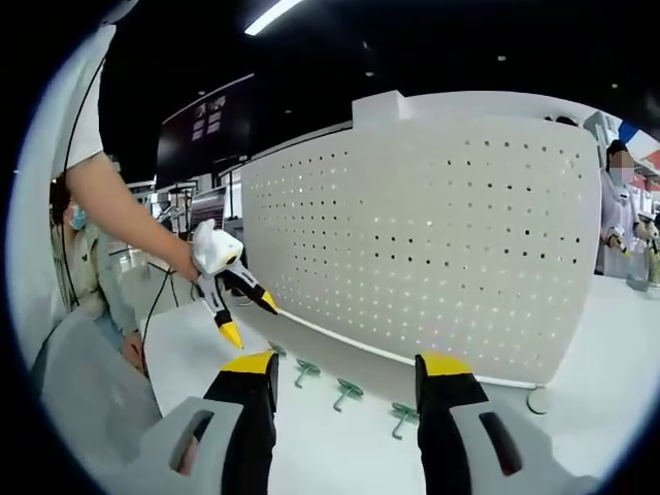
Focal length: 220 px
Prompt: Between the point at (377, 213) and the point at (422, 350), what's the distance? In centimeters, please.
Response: Straight line: 22.1 centimetres.

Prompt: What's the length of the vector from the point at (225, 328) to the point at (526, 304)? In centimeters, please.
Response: roughly 43.0 centimetres

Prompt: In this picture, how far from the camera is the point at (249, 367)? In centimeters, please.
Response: Around 8.4 centimetres.

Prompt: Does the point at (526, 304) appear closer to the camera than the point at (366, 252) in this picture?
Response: yes

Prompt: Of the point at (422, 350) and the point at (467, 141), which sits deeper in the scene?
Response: It's the point at (422, 350).

